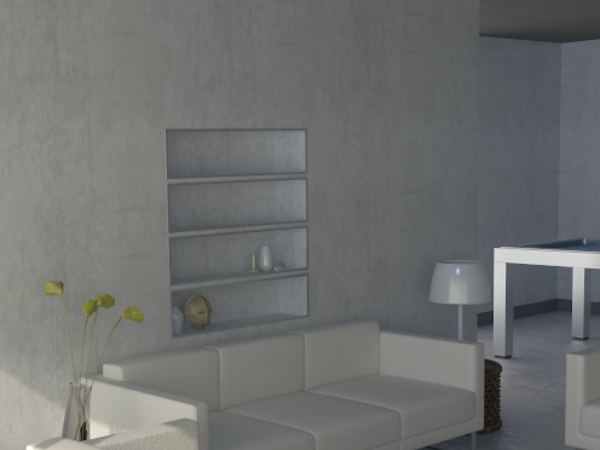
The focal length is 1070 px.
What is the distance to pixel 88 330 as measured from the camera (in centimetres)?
470

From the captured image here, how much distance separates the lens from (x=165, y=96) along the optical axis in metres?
4.96

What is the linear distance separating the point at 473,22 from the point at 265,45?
1733 mm

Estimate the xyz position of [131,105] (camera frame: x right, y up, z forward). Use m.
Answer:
(-0.76, 0.54, 4.83)

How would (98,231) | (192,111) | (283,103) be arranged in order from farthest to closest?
1. (283,103)
2. (192,111)
3. (98,231)

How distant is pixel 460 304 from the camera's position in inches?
232

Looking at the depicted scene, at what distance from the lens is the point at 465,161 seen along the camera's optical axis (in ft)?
21.7

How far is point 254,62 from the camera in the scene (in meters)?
5.36

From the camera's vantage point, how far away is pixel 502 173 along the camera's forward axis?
9.77 meters

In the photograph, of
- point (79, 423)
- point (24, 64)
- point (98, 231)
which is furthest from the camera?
point (98, 231)

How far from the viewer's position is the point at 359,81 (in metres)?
5.92

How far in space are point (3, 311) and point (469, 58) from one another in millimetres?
3437

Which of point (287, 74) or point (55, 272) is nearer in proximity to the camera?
point (55, 272)

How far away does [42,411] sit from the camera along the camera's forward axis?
453 centimetres

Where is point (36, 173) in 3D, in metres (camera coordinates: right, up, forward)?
(-1.11, 0.22, 4.48)

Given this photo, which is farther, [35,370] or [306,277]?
[306,277]

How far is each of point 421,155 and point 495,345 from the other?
2348 millimetres

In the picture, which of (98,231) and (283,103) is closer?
(98,231)

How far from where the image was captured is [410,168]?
246 inches

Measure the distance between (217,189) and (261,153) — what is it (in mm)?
365

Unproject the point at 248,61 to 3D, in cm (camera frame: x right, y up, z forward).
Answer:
(-26, 80, 533)

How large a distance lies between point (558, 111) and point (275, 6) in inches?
217

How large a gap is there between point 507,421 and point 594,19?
3.71 m
